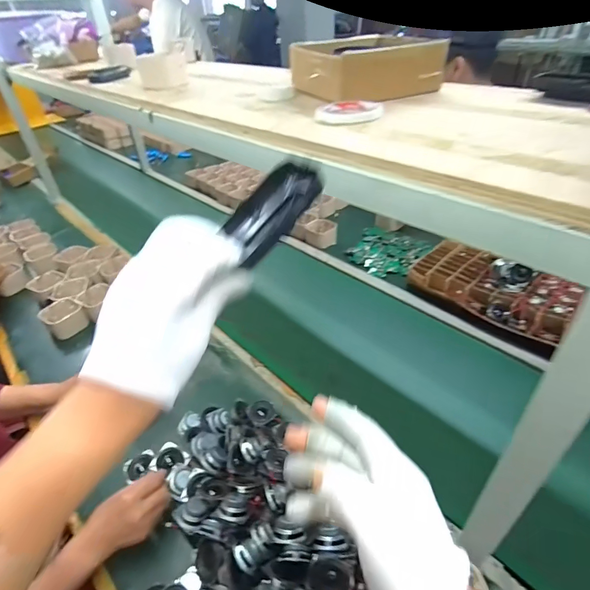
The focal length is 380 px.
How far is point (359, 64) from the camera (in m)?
0.588
